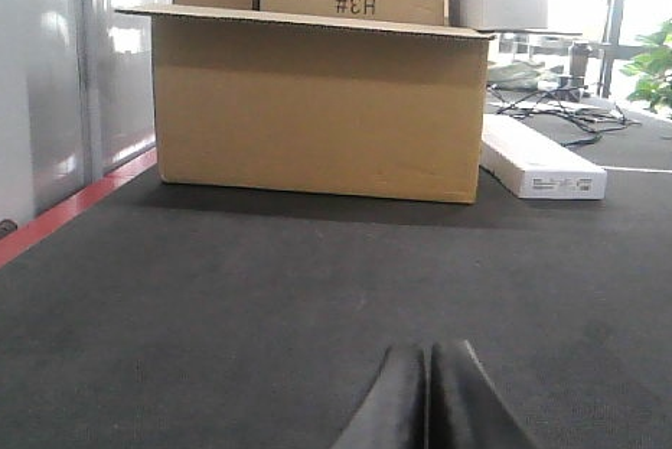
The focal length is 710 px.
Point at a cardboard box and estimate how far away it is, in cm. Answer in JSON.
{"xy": [276, 100], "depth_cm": 95.2}
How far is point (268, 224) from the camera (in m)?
0.853
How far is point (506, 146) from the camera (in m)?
1.212
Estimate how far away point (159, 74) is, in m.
0.939
